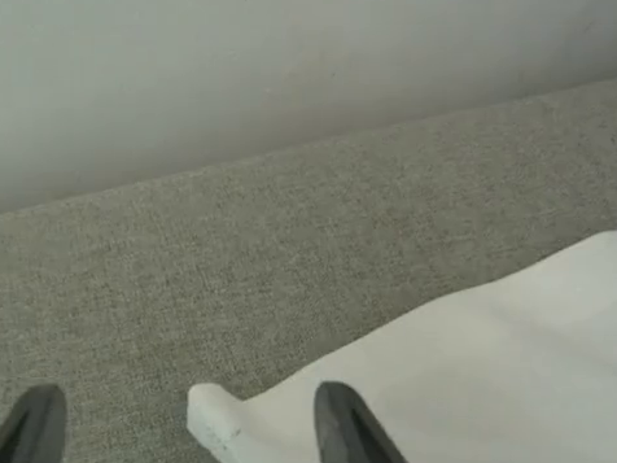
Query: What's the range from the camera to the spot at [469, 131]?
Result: About 0.263m from the camera.
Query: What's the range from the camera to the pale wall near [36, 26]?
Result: About 0.227m from the camera.
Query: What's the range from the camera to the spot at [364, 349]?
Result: About 0.195m from the camera.
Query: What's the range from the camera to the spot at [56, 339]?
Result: About 0.189m from the camera.
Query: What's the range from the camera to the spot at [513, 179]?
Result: About 0.244m from the camera.
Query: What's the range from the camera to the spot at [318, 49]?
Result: About 0.277m from the camera.
